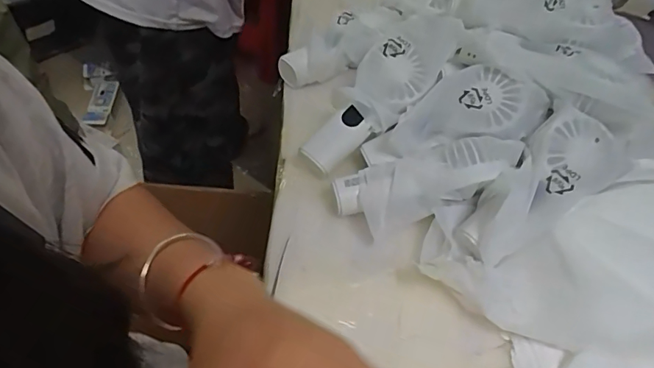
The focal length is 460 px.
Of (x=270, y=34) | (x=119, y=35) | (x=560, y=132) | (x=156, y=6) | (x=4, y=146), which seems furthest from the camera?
(x=270, y=34)

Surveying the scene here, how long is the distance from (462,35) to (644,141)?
0.179 metres

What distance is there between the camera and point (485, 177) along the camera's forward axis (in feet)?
1.135

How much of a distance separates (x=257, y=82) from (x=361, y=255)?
1303 mm

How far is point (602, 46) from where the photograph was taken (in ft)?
1.257

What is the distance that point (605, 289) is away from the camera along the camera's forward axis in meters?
0.308

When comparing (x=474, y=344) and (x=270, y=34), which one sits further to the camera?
(x=270, y=34)

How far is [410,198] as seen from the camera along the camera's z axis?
361 millimetres

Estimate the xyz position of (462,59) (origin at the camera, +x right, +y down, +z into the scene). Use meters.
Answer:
(0.118, -0.109, 0.402)

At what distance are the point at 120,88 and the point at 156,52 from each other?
107mm

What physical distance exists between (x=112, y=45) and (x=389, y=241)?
608 mm

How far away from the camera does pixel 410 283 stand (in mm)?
346

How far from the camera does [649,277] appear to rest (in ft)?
1.007

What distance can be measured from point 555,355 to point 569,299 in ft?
0.135

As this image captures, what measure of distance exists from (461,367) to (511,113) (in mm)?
194

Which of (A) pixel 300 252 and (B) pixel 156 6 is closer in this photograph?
(A) pixel 300 252

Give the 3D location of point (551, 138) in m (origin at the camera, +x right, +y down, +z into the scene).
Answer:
(0.172, -0.035, 0.351)

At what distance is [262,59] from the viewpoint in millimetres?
1488

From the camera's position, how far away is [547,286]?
1.027 feet

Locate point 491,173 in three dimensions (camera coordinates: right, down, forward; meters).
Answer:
(0.124, -0.008, 0.346)

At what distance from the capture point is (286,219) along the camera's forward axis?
14.99 inches

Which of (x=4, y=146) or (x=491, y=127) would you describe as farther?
(x=491, y=127)

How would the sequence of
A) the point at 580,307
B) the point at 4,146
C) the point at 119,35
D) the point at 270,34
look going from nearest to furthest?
the point at 4,146
the point at 580,307
the point at 119,35
the point at 270,34
